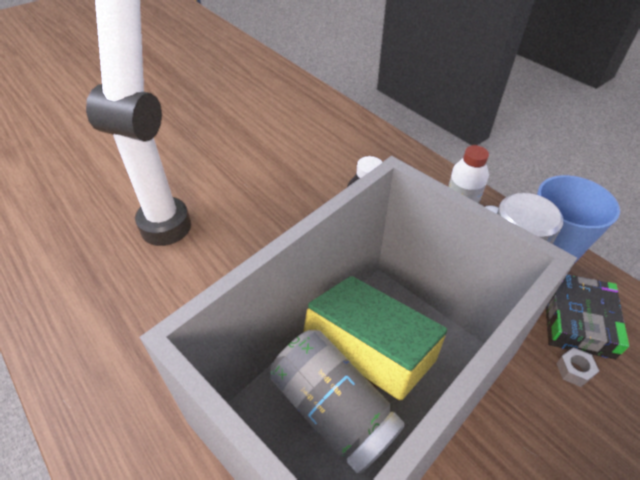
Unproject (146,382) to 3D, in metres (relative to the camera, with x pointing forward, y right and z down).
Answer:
(0.499, -0.186, 0.153)

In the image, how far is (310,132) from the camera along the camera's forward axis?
80.4cm

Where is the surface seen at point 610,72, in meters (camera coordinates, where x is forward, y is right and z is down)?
(2.449, 1.531, -0.883)

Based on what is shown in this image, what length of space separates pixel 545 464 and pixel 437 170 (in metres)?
0.437

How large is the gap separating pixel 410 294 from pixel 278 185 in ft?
0.884

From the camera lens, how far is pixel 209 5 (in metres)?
3.188

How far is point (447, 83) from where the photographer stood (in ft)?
6.787

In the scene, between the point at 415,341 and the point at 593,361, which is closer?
the point at 415,341

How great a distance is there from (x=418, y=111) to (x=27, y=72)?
68.97 inches

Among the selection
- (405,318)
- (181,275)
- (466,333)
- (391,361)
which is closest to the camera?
(391,361)

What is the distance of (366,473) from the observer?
1.431 feet

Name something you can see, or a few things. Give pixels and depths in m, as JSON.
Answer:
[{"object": "sponge", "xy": [377, 334], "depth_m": 0.414}, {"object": "jar", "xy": [336, 399], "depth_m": 0.373}]

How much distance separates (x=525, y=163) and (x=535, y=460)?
1834 millimetres

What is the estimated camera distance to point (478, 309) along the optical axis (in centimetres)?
50.2

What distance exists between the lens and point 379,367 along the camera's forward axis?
406 mm

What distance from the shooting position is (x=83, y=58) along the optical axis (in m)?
0.979

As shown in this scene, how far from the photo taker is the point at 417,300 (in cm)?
56.7
